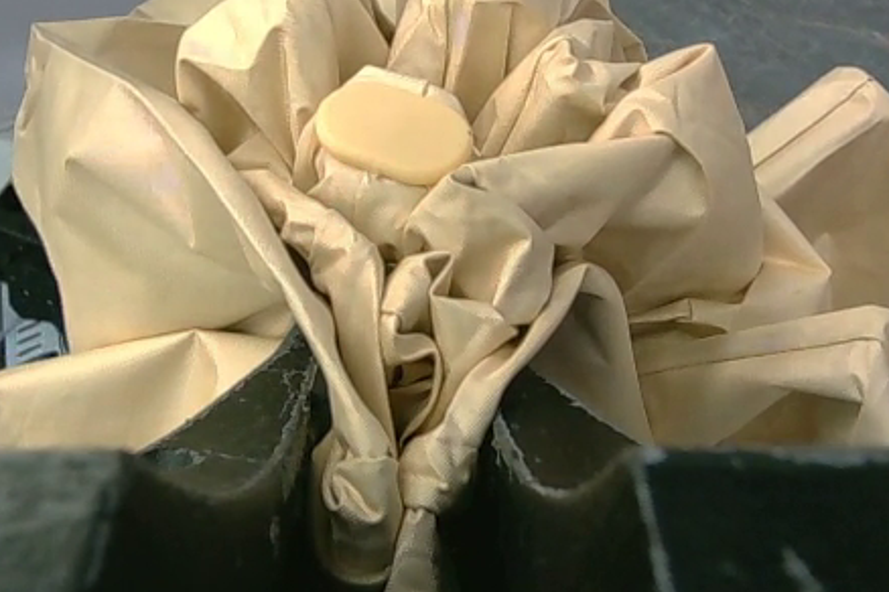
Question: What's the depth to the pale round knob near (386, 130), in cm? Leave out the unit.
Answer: 10.9

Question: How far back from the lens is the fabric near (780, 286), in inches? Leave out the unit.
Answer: 5.2

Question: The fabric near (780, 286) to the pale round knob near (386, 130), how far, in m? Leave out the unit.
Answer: 0.073

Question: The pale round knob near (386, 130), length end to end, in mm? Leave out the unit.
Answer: 22

